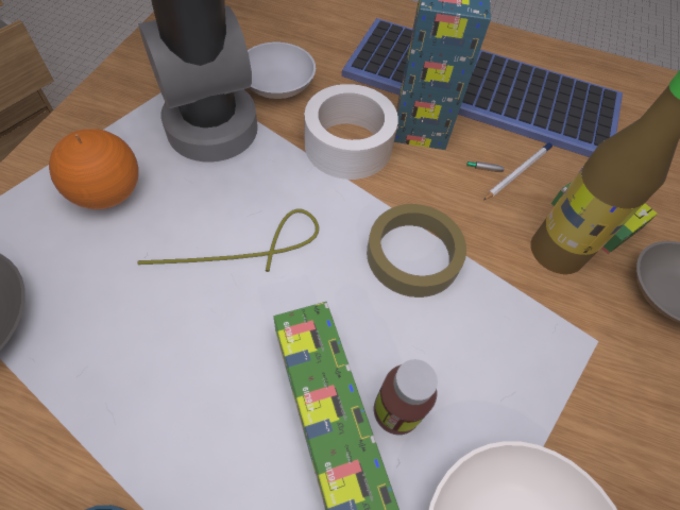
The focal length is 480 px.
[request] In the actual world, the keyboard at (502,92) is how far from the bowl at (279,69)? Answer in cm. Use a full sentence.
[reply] As the crow flies, the keyboard at (502,92) to the bowl at (279,69) is 29.5 centimetres.
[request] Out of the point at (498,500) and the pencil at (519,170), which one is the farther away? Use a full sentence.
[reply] Of the point at (498,500) and the pencil at (519,170), the more remote from the camera is the pencil at (519,170).
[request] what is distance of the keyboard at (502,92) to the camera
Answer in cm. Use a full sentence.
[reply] The keyboard at (502,92) lies at roughly 63.3 centimetres from the camera.
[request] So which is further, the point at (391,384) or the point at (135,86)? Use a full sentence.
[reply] Comparing the point at (135,86) and the point at (391,384), the more distant object is the point at (135,86).
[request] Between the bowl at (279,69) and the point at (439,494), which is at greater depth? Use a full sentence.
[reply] Of the two, the bowl at (279,69) and the point at (439,494), the farther is the bowl at (279,69).
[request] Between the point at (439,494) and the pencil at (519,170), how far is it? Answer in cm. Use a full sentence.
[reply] The actual distance between the pencil at (519,170) and the point at (439,494) is close to 37.9 centimetres.
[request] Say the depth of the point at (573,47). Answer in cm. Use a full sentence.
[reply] The image puts the point at (573,47) at a depth of 72.2 centimetres.
